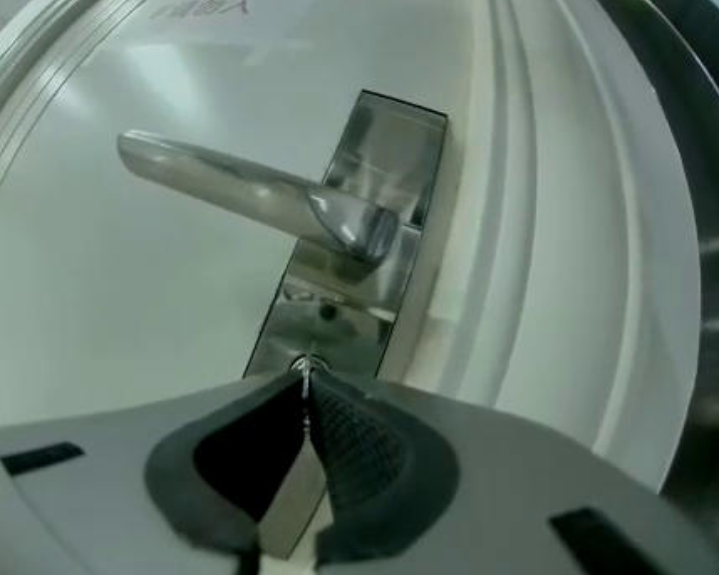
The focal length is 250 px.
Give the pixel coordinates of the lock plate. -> (391, 151)
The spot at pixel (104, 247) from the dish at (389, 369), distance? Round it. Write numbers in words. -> not in view
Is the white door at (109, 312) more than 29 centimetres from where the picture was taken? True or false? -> false
